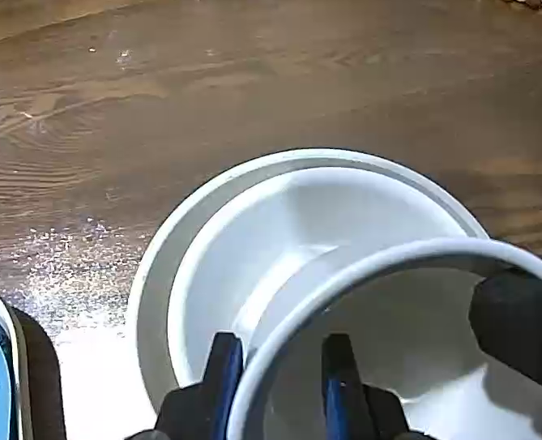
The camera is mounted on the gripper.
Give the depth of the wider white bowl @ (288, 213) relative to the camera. around 174 millimeters
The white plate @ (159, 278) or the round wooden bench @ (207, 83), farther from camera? the round wooden bench
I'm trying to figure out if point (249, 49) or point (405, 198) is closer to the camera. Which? point (405, 198)
